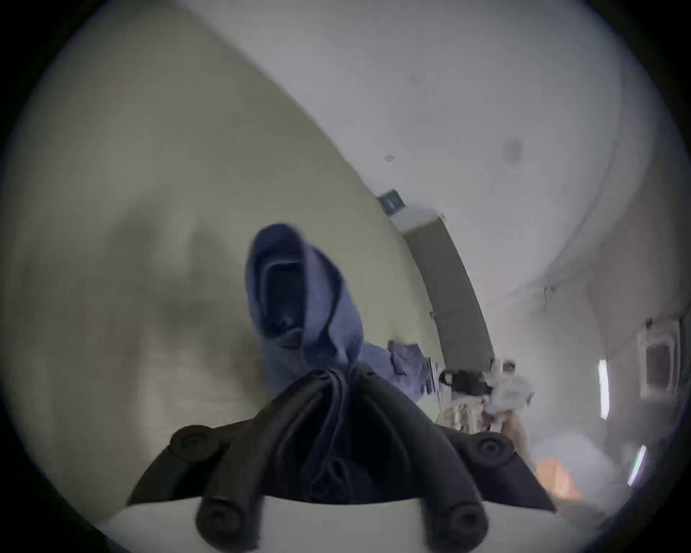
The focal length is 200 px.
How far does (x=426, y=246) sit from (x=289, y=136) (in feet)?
3.542

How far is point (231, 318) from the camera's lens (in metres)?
0.163

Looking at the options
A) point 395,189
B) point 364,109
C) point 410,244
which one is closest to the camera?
point 364,109

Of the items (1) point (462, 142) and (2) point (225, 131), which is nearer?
(2) point (225, 131)

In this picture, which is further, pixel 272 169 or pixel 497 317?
pixel 497 317

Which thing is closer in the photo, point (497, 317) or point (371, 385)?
point (371, 385)

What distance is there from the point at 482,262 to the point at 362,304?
95.53 inches

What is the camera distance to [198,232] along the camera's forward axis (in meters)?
0.156

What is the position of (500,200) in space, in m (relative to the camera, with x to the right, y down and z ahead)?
(1.222, -0.610, 1.240)

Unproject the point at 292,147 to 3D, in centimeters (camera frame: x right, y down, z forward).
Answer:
(-12.1, -29.2, 38.9)

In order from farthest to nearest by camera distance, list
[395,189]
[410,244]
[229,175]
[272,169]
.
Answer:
[410,244] > [395,189] > [272,169] > [229,175]

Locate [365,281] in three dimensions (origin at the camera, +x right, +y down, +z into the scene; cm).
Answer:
(4.5, 1.0, 46.9)

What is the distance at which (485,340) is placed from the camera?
0.876 metres

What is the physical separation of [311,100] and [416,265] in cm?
106.0

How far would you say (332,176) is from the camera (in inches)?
21.79

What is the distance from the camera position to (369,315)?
0.416 meters

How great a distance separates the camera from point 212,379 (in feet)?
0.416

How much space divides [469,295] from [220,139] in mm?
1213

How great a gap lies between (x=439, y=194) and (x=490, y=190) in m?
0.448

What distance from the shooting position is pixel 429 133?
796 millimetres

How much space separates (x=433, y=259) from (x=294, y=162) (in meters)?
1.053

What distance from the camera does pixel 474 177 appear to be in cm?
105.5

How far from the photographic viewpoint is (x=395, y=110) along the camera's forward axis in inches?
27.25
